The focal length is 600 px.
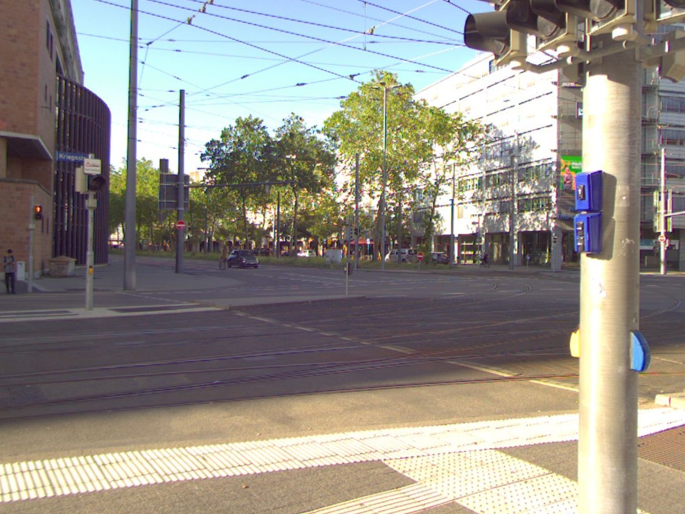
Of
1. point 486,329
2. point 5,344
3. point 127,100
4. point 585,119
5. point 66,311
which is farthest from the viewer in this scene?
point 127,100

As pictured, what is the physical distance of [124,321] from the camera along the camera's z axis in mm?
11287

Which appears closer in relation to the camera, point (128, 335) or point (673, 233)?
point (128, 335)

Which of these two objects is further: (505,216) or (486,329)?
(505,216)

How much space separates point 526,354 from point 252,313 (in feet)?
21.3

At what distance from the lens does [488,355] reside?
27.9 ft

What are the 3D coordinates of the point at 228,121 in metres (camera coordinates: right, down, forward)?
(-12.60, -14.27, 64.30)

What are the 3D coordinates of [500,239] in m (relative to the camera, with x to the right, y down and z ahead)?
(18.97, -2.02, 73.70)

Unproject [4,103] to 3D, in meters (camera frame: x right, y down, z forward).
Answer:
(-15.59, -6.79, 26.22)

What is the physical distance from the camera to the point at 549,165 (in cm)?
6214

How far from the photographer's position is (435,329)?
11125 millimetres

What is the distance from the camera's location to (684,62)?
10.7ft

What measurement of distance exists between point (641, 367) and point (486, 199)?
2598 inches

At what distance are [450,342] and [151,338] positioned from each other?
4762 mm

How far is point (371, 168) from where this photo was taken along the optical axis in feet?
206

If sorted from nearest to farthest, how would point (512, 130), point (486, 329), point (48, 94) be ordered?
point (486, 329) → point (48, 94) → point (512, 130)

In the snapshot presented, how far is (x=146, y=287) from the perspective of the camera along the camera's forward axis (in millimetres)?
23628

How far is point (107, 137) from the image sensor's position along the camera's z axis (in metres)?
45.8

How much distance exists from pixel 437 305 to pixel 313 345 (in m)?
7.42

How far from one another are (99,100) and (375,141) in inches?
1136

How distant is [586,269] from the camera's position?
316 cm

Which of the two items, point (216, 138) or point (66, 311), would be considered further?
point (216, 138)

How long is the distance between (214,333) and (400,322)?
3.93 metres
